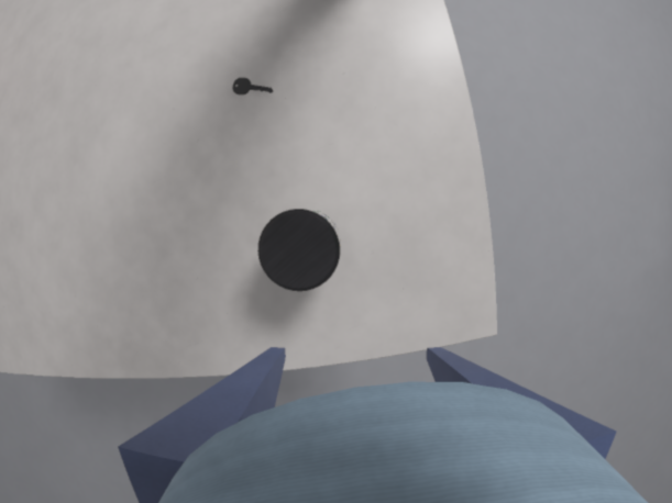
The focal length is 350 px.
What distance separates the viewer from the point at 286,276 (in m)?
0.304

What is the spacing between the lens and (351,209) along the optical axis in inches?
15.96

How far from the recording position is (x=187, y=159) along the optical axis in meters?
0.399

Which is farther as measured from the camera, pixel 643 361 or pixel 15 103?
pixel 643 361

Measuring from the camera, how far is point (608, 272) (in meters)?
1.325

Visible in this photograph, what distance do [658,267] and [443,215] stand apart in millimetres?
1870

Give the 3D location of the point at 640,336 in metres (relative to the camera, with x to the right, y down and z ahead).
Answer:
(1.691, 0.473, 1.367)

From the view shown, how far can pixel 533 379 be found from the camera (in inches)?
54.73

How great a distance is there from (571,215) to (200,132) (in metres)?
1.511

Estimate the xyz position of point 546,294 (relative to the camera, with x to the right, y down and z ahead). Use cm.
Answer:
(92.9, 19.2, 133.9)

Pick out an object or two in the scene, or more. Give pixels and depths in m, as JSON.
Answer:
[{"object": "key", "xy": [248, 86], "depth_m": 0.384}, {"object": "can", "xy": [299, 248], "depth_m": 0.301}]

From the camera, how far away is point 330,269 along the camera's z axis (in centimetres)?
30.3

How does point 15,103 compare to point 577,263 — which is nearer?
point 15,103

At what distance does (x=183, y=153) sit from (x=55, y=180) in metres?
0.235

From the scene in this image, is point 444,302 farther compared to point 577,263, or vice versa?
point 577,263

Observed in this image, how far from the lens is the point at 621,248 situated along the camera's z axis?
1.309 meters

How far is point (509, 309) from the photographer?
134.7 centimetres

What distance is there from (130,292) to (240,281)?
167mm
